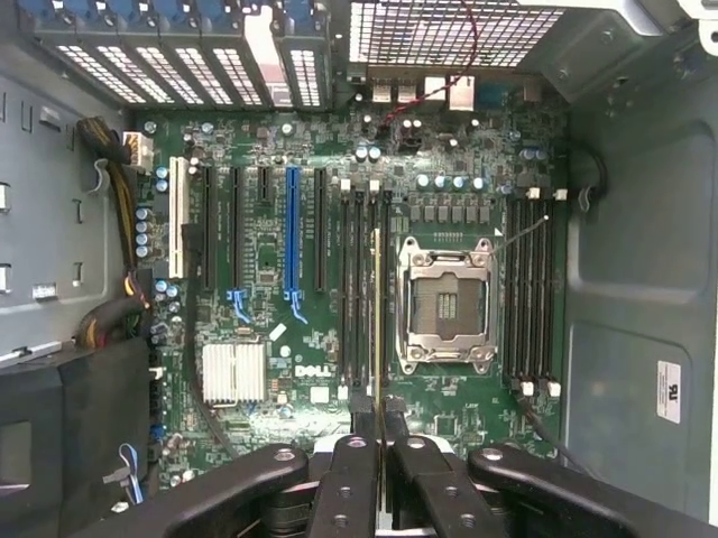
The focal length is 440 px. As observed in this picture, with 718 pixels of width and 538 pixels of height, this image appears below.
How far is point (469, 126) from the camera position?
331 millimetres

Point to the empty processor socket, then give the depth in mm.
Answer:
(447, 302), 333 mm

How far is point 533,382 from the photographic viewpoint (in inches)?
12.86

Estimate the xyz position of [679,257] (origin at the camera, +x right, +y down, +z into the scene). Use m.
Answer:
(0.166, -0.009, 0.226)

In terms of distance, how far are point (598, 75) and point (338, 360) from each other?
247mm

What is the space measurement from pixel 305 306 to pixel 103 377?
0.138 metres

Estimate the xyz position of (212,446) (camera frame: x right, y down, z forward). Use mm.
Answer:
(-110, 130, 333)

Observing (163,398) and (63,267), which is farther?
(163,398)

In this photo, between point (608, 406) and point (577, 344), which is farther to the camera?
point (577, 344)

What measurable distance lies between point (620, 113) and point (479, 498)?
0.279 m

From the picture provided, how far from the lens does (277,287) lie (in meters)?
0.331

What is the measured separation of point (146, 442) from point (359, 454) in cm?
25.8

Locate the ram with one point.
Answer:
(376, 337)

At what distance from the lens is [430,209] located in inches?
12.84

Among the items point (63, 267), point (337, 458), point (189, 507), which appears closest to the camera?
point (189, 507)

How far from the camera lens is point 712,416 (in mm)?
203

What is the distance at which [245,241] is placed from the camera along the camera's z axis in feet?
1.080

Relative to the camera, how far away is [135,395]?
286mm

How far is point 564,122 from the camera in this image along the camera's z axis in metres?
0.336
